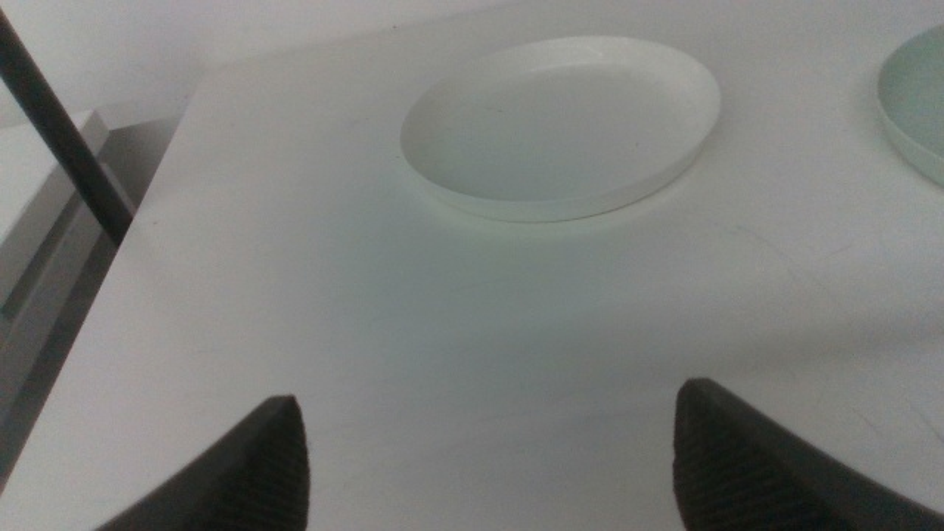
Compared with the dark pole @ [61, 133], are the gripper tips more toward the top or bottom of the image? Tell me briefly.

The gripper tips are nearer the bottom of the image than the dark pole @ [61, 133].

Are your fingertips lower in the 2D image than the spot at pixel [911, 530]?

No.

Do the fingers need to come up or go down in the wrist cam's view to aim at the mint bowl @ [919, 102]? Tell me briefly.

Go up to aim at the mint bowl @ [919, 102].

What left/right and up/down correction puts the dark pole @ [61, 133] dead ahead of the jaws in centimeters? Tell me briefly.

Just 23.7 cm to the left and 0.6 cm up.

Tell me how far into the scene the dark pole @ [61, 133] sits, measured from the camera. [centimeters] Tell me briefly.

Estimated at 38.1 cm.

